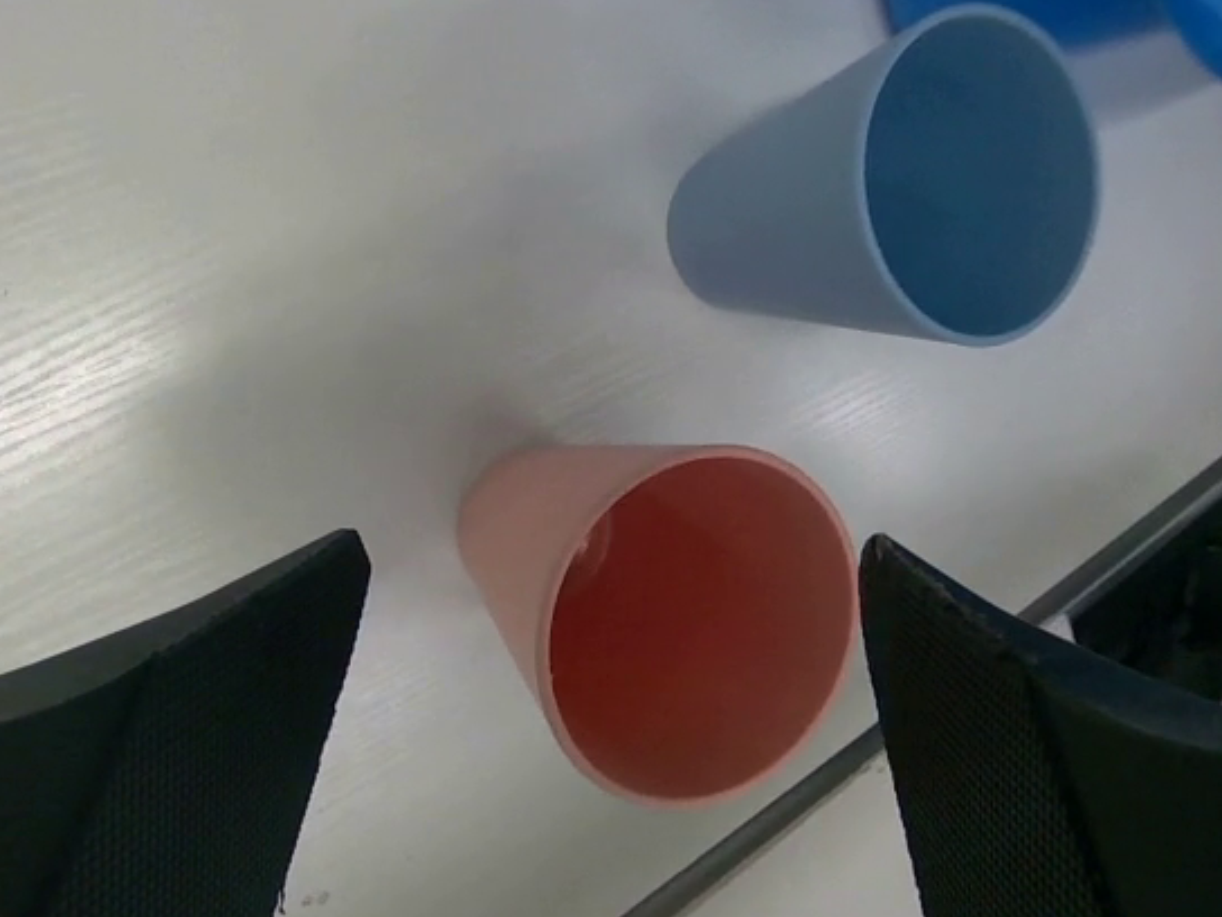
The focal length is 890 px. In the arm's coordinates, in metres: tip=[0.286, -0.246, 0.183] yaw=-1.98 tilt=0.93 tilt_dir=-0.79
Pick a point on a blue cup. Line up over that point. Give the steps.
Blue cup: at (915, 198)
Where the gripper would land: (404, 476)
Offset right in the image ≈ 0.157 m
Offset up in the image ≈ 0.096 m
Image right, in the arm's axes = (cos(yaw), sin(yaw)) = (cos(-1.98), sin(-1.98)) = (-0.398, -0.917)
Image up, in the arm's axes = (-sin(yaw), cos(yaw)) = (0.917, -0.398)
Move = offset right × image right + offset up × image up = 0.157 × (-0.398, -0.917) + 0.096 × (0.917, -0.398) = (0.026, -0.182) m
Goal = tip + move = (0.286, -0.246) + (0.026, -0.182) = (0.312, -0.428) m
Distance to move = √(0.026² + (-0.182)²) = 0.184 m
Lined up before moving (within 0.02 m)? 0.184 ≥ 0.02, so no
